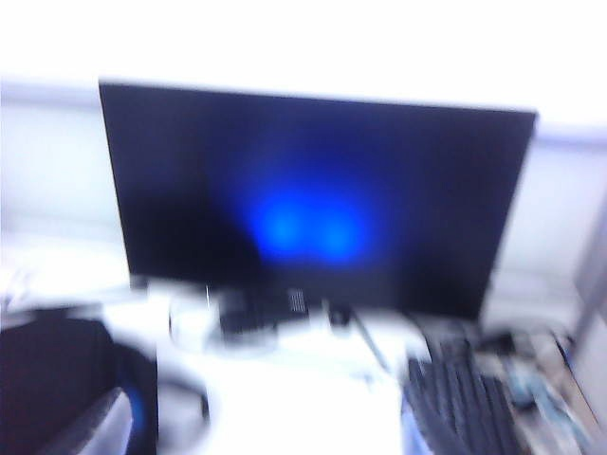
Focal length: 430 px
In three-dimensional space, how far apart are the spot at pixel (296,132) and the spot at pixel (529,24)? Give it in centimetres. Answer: 33.0 cm
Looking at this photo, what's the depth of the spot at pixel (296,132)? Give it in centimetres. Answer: 54.3 cm
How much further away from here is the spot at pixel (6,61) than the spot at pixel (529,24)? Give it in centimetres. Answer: 11.2 cm
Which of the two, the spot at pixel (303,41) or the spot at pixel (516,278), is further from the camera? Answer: the spot at pixel (516,278)
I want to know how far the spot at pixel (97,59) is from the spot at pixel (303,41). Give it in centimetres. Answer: 31.2 cm
